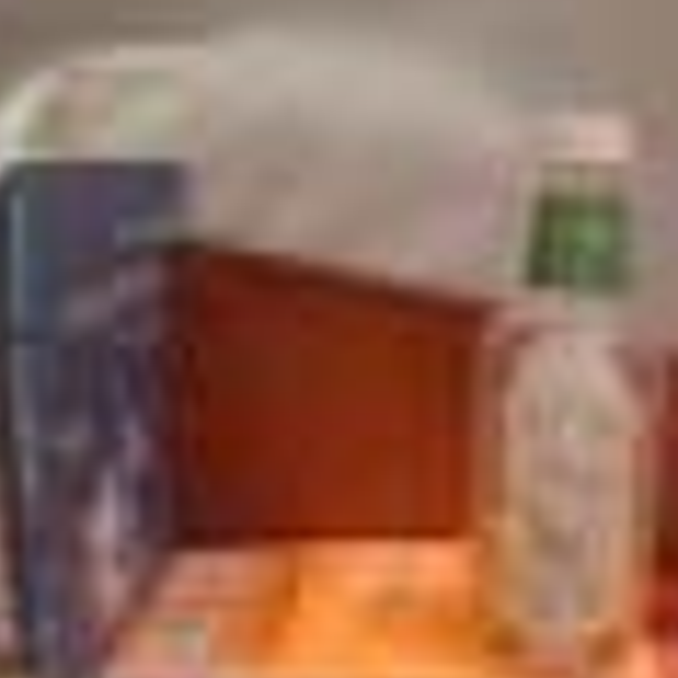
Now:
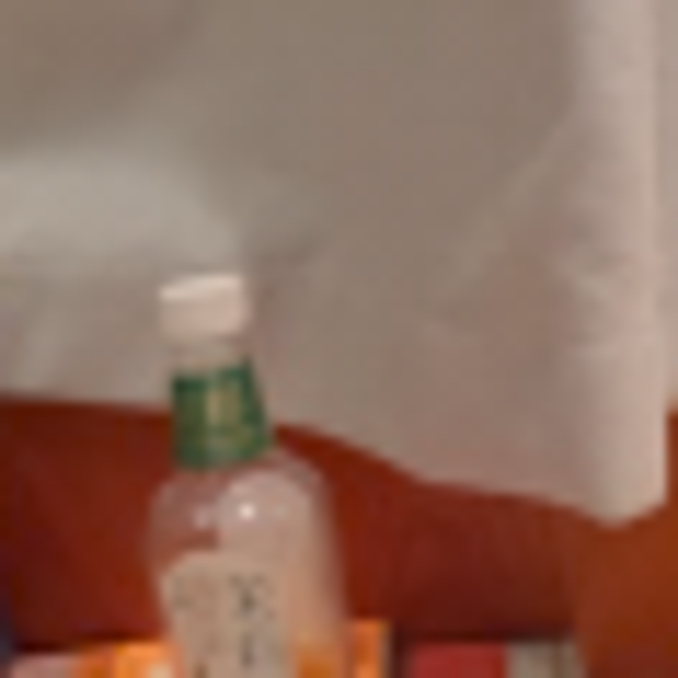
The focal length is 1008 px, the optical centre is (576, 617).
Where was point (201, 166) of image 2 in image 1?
[494, 66]
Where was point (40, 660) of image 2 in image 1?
[212, 554]
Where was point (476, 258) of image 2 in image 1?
out of view
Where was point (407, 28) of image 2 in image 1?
out of view
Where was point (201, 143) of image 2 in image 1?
[496, 45]
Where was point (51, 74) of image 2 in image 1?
out of view
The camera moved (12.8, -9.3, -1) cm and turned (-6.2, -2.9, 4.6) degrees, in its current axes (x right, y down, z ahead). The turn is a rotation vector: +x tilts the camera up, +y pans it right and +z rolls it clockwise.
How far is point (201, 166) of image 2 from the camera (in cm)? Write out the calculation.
In image 1: (494, 66)
Lens distortion: too large to triangulate
Depth ≈ 39.6 cm
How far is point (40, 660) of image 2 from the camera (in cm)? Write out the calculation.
In image 1: (212, 554)
Lens distortion: too large to triangulate
Depth ≈ 47.9 cm
